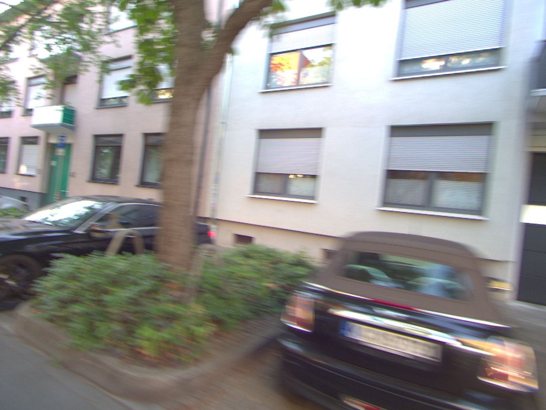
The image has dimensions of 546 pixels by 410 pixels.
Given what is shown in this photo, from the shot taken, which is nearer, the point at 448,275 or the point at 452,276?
the point at 448,275

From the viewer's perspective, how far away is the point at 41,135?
1619 centimetres

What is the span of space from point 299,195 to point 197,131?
607 centimetres

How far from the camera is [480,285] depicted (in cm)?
233

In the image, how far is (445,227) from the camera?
7463mm

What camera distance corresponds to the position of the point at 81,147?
14416mm

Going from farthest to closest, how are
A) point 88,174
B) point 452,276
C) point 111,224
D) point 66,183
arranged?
point 66,183 > point 88,174 > point 111,224 > point 452,276

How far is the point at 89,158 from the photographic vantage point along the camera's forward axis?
14071 mm

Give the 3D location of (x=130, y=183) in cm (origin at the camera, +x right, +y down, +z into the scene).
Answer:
(-544, -77, 1262)

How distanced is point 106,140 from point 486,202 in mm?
13198

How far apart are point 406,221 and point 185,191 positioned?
5.95 m

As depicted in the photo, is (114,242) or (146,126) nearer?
(114,242)

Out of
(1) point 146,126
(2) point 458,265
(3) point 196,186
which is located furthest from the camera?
(1) point 146,126

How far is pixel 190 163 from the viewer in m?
3.39

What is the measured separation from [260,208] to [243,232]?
3.17 ft

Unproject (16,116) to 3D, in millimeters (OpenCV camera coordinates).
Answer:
(-13778, -4570, 17587)

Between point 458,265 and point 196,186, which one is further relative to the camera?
point 196,186

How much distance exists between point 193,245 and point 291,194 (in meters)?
6.03

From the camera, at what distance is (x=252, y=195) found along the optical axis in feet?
32.8

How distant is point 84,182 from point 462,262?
49.4 ft

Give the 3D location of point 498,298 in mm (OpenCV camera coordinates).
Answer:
(1555, 622, 2391)

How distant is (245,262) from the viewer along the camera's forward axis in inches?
230

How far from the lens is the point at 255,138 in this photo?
9.99m
